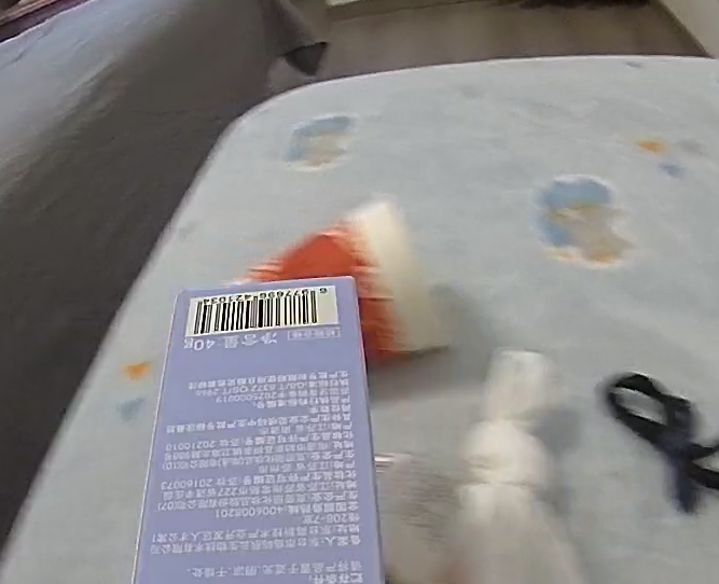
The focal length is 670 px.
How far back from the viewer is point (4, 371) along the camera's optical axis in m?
0.609

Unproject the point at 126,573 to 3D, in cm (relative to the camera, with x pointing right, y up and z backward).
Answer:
(-9.6, -11.5, -24.5)

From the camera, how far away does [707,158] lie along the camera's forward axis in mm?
384

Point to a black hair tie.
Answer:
[682,445]

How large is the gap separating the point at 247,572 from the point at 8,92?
1020 millimetres

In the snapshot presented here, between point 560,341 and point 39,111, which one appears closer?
point 560,341

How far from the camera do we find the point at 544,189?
38.6 cm

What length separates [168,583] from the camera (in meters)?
0.099

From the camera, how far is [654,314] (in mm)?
295

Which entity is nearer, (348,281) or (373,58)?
(348,281)

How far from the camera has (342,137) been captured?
491 millimetres

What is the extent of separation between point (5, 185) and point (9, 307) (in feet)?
0.472

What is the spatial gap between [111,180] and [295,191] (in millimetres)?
470

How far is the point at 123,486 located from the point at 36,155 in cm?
56.3

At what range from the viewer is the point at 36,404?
25.31 inches

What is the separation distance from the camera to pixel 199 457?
119 millimetres

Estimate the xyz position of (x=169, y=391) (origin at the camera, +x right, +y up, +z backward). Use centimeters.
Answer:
(-3.9, -2.0, -13.2)

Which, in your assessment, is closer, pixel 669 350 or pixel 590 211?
pixel 669 350

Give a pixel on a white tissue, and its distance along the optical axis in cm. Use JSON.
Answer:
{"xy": [526, 547], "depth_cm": 20.4}
